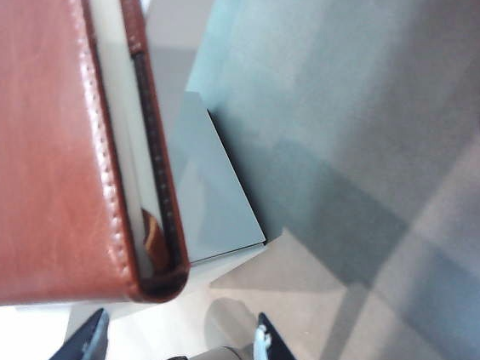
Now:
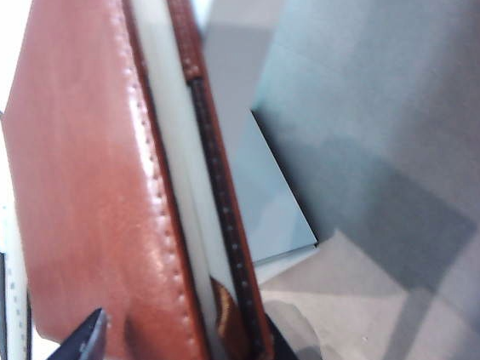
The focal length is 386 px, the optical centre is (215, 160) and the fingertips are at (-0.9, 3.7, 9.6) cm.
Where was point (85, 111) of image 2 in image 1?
[41, 77]
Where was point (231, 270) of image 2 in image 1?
[160, 204]
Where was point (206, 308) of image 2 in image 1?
[136, 228]
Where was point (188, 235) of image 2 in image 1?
[124, 174]
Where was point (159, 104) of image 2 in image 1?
[106, 67]
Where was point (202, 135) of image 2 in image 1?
[142, 99]
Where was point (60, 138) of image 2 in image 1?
[17, 105]
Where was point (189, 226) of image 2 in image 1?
[125, 168]
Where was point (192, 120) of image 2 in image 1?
[134, 86]
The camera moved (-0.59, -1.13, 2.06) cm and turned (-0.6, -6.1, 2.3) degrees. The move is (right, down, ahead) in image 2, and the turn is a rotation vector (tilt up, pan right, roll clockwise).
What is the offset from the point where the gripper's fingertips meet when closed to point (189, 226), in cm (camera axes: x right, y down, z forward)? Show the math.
Same point in image 1: (125, 168)
Lens distortion: small
Without the rotation = (125, 168) rotated by (0.6, 6.1, -2.3) degrees = (168, 167)
Disparity in y = 167 − 226 = -59 px
Pixels from centre = 167 − 160 = 7 px
Depth = (focal length × move down − pixels from centre × move ahead) ÷ disparity = (386 × (-1.13) − 7 × 2.06) ÷ (-59) = (-436.18 − 14.42) ÷ (-59) = -450.6 ÷ (-59) = 7.6 cm
Right of the camera = (x − centre x) × depth ÷ focal length = (189 − 215) × 7.6 ÷ 386 = -0.5 cm
Down from the camera = (y − centre y) × depth ÷ focal length = (226 − 160) × 7.6 ÷ 386 = 1.3 cm
From the fingertips = (right, down, depth) − fingertips = (-0.5, 1.3, 7.6) − (-0.9, 3.7, 9.6) = (0.4, -2.4, -2.0) cm
Would the fingertips close on that exact spot? no
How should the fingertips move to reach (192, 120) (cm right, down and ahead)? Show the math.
Same point in image 1: (134, 86)
Lens distortion: small
Without the rotation = (134, 86) rotated by (0.6, 6.1, -2.3) degrees = (173, 86)
Disparity in y = 86 − 120 = -34 px
Pixels from centre = 86 − 160 = -74 px
Depth = (focal length × move down − pixels from centre × move ahead) ÷ disparity = (386 × (-1.13) − (-74) × 2.06) ÷ (-34) = (-436.18 − (-152.44)) ÷ (-34) = -283.74 ÷ (-34) = 8.3 cm
Right of the camera = (x − centre x) × depth ÷ focal length = (192 − 215) × 8.3 ÷ 386 = -0.5 cm
Down from the camera = (y − centre y) × depth ÷ focal length = (120 − 160) × 8.3 ÷ 386 = -0.9 cm
From the fingertips = (right, down, depth) − fingertips = (-0.5, -0.9, 8.3) − (-0.9, 3.7, 9.6) = (0.4, -4.6, -1.3) cm
Would the fingertips close on that exact spot? no
